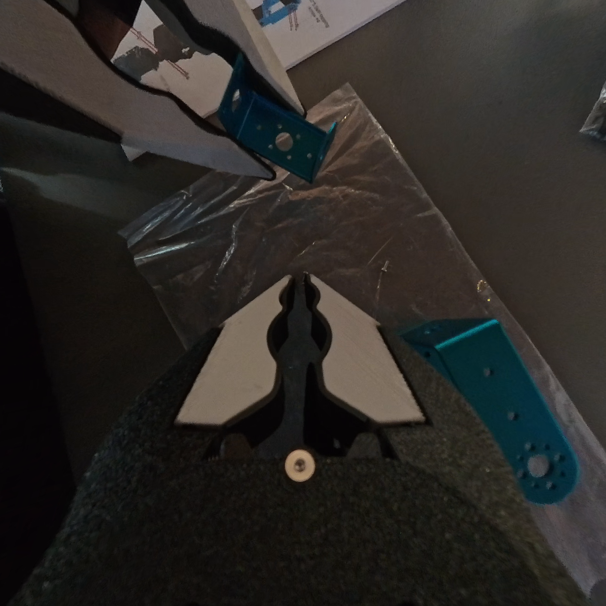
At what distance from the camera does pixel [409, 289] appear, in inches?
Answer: 6.0 in
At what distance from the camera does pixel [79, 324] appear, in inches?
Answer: 6.4 in
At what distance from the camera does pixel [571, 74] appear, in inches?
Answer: 6.1 in
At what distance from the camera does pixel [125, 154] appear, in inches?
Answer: 6.7 in
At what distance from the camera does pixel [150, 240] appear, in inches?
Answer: 6.5 in
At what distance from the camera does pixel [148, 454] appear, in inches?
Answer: 2.2 in
